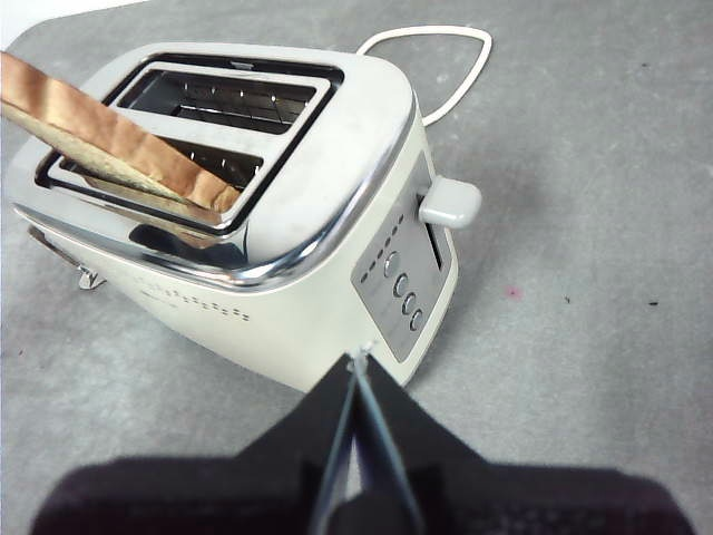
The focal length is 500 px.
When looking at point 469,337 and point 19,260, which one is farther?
point 19,260

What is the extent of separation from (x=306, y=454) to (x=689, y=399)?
0.302 meters

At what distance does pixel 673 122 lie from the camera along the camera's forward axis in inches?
15.98

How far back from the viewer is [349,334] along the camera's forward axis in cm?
25.5

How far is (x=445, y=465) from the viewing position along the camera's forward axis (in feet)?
0.197

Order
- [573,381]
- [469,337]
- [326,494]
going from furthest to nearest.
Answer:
[469,337] → [573,381] → [326,494]

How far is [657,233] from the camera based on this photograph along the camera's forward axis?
0.359 meters

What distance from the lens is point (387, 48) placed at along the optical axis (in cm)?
56.9

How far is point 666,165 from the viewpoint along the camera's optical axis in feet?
1.267

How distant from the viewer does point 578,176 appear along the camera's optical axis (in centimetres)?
40.4

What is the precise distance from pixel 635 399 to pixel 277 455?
0.966 feet

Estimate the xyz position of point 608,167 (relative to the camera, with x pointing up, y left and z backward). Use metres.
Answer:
(0.078, -0.193, -0.401)

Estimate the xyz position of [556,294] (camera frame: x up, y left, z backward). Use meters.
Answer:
(-0.021, -0.136, -0.357)

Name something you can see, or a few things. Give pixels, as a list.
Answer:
- white power cord (478, 69)

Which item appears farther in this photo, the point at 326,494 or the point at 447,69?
the point at 447,69

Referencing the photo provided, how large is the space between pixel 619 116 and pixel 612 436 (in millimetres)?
267

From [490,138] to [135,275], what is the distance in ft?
1.059

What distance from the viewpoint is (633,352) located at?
1.057ft
